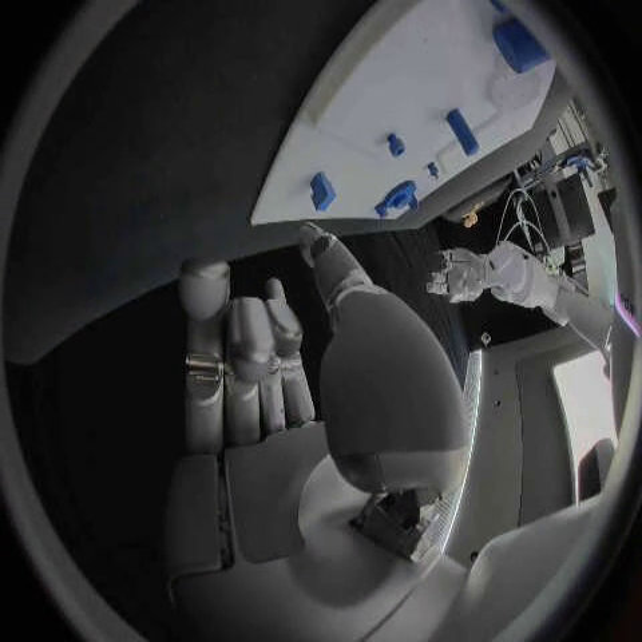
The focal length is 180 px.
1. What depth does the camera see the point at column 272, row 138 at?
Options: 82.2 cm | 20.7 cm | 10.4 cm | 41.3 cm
10.4 cm
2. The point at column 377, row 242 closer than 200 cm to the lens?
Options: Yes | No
Yes
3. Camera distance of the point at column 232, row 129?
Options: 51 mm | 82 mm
82 mm
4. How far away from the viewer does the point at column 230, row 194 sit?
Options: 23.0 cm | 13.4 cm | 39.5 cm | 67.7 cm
13.4 cm
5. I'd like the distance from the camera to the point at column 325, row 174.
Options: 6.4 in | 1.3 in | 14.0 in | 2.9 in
6.4 in
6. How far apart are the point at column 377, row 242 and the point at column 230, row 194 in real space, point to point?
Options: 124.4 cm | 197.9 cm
124.4 cm
